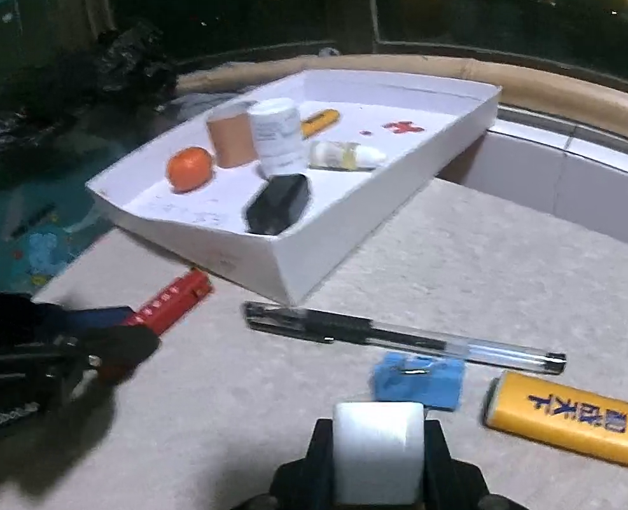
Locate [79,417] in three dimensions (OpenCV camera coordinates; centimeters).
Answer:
(-12.3, 7.4, 16.1)

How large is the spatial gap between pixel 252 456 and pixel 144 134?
2.620 ft

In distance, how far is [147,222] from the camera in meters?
0.23

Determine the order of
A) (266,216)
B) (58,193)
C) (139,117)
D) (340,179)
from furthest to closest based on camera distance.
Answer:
(139,117)
(58,193)
(340,179)
(266,216)

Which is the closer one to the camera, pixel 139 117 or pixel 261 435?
pixel 261 435

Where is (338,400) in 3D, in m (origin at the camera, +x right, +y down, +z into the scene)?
(0.009, 0.056, 0.143)

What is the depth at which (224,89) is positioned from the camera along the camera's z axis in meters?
0.59

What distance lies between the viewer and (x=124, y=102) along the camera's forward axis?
0.64 meters

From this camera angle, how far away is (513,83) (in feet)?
1.07

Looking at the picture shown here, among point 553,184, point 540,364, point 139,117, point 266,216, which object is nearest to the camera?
point 540,364

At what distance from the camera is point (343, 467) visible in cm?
8.9

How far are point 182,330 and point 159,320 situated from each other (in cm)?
1.3

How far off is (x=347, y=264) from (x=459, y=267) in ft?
0.19

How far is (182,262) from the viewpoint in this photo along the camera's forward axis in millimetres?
247

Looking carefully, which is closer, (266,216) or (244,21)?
(266,216)

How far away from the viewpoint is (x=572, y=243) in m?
0.19

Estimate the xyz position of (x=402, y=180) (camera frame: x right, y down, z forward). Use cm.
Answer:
(5.1, -4.5, 22.7)

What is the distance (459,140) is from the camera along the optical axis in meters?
0.28

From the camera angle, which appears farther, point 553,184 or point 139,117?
point 139,117

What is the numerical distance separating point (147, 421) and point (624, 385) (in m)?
0.21

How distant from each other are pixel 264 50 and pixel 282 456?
0.71m

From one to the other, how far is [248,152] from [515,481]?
1.033ft

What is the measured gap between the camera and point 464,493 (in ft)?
0.22
